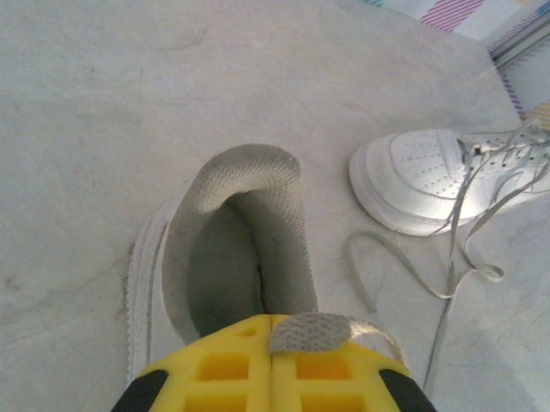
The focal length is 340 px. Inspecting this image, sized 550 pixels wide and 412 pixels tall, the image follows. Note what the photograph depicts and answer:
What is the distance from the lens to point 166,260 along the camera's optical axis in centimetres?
13.6

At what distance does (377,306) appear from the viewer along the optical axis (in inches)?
11.39

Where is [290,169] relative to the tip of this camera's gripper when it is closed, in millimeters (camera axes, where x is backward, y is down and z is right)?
(-49, -51, 8)

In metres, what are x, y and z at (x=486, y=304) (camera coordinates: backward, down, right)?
(-0.361, 0.105, 0.234)

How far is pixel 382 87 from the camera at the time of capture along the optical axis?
413mm

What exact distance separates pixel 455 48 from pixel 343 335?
64.0 cm

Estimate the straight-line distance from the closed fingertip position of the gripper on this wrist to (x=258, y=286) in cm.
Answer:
9.7

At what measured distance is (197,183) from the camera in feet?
0.437

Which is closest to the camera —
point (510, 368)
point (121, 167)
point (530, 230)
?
point (121, 167)

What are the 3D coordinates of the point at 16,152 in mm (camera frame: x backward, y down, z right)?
(-201, -33, -153)

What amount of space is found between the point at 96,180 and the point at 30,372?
11.2cm

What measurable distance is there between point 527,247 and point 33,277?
0.538 metres

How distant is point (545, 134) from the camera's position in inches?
12.89

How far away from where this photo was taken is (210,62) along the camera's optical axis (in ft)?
0.977

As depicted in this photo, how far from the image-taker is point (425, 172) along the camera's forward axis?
298 mm

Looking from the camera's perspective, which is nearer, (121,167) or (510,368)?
(121,167)

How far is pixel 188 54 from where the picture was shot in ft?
0.949

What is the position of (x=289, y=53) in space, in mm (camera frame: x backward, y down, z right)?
(-352, -161, 20)

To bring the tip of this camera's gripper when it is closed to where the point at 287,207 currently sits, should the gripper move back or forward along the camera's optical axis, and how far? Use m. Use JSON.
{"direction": "forward", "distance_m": 0.063}

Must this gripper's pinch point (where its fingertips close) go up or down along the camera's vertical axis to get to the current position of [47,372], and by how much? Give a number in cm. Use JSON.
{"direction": "down", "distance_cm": 5.0}

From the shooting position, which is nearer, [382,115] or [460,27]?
[382,115]

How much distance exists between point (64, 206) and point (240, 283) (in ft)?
0.385

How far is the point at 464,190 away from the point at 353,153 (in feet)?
0.362

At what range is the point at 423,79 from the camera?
18.44 inches

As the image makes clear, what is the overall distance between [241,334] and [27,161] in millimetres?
195

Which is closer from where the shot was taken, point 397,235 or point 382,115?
point 397,235

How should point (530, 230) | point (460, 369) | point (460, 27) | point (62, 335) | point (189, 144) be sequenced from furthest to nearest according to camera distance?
point (460, 27) > point (530, 230) > point (460, 369) > point (189, 144) > point (62, 335)
